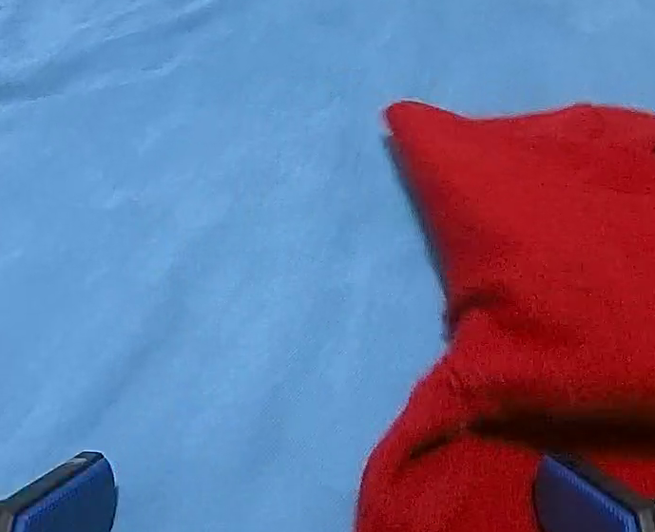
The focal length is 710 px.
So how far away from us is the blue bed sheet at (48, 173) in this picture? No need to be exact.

25 cm

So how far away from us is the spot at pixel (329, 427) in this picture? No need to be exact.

16 cm

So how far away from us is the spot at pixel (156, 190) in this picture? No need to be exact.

24 cm

